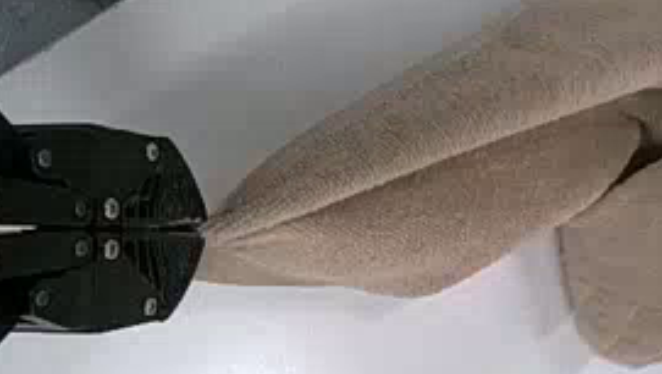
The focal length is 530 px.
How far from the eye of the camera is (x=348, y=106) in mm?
251

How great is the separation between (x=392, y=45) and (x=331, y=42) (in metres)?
0.03

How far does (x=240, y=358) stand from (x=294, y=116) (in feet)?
0.41

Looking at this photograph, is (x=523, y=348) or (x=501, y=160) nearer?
(x=501, y=160)

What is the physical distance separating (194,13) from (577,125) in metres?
0.20

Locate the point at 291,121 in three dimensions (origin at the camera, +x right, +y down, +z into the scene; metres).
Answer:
(-0.017, -0.030, 0.249)

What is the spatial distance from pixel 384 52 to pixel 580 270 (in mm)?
205

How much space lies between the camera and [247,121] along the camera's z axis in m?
0.24

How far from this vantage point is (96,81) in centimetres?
21.5

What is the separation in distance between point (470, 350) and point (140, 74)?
25.6cm

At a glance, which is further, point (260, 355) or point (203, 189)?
point (260, 355)

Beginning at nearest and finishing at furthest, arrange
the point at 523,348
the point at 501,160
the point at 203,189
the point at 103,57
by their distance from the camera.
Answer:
the point at 103,57
the point at 203,189
the point at 501,160
the point at 523,348

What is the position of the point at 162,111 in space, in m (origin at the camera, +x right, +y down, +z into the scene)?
(-0.068, -0.031, 0.228)

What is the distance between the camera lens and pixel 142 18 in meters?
0.22

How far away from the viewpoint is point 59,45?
0.682 feet

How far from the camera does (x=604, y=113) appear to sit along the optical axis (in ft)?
0.95

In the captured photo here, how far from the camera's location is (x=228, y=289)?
0.26m

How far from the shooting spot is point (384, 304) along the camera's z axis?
30.1 centimetres

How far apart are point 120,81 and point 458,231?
16.6 cm

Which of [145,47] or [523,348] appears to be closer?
[145,47]

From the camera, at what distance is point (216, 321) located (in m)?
0.26

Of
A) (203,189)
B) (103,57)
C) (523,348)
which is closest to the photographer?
(103,57)

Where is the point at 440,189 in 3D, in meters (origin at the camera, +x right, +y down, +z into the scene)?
(0.055, 0.001, 0.262)
